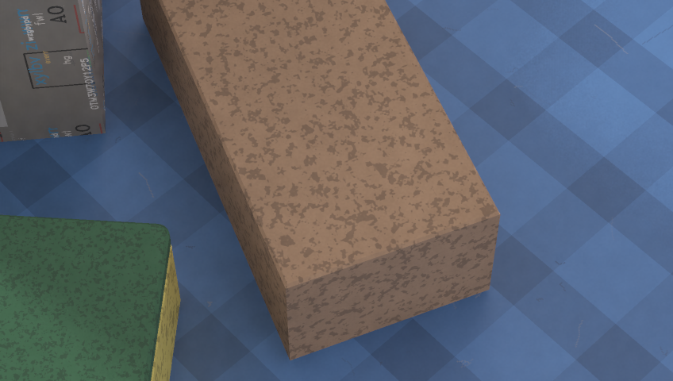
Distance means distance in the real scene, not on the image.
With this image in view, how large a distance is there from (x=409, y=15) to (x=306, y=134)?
0.09 metres

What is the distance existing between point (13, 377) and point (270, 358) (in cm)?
7.7

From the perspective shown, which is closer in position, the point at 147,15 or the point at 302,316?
the point at 302,316

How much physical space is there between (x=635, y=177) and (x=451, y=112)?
5.9cm

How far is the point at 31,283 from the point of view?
16.80 inches

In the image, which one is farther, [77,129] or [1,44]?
[77,129]

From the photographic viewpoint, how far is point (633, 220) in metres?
0.48

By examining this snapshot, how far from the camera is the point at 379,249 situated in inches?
16.84

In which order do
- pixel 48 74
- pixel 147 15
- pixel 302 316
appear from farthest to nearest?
pixel 147 15 → pixel 48 74 → pixel 302 316

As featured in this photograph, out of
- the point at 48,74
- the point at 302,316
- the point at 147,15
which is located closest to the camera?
the point at 302,316

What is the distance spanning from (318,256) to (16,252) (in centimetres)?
8.0

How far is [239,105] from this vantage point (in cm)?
45.3

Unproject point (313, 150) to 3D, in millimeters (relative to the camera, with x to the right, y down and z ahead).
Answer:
(-6, -11, 445)

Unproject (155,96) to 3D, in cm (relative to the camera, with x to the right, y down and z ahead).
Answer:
(-5.6, -2.9, 50.7)

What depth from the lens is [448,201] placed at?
0.44 m

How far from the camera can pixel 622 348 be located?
1.503 ft

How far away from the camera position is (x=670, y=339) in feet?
1.51

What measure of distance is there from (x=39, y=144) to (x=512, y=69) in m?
0.15

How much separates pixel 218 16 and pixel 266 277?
78mm

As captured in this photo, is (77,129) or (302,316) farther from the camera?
(77,129)

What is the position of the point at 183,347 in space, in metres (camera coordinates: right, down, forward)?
(-0.043, 0.044, 0.459)

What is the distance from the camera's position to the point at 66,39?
0.46 metres

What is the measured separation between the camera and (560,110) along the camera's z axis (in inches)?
19.81
